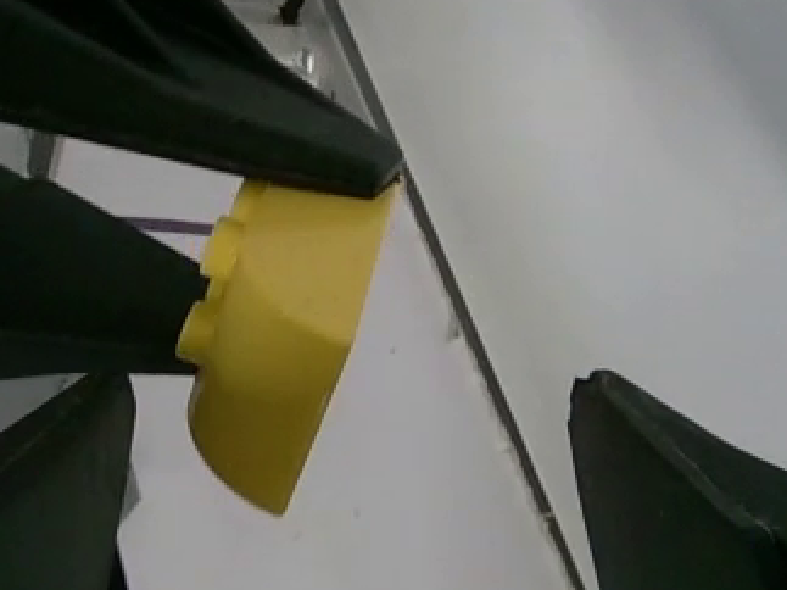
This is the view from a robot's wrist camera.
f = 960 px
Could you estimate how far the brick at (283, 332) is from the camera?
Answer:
Maybe 5 in.
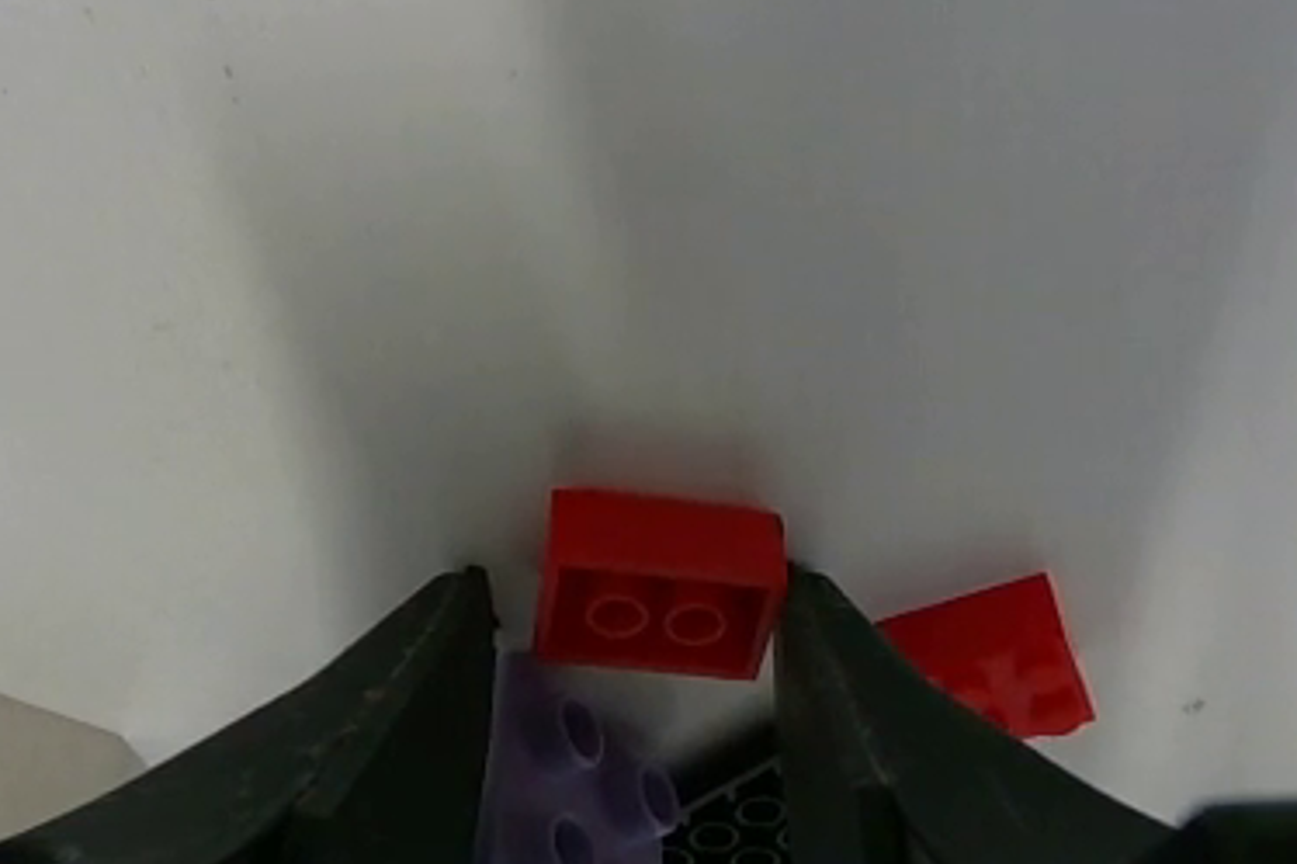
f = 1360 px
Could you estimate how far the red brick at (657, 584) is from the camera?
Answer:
Maybe 6 in.
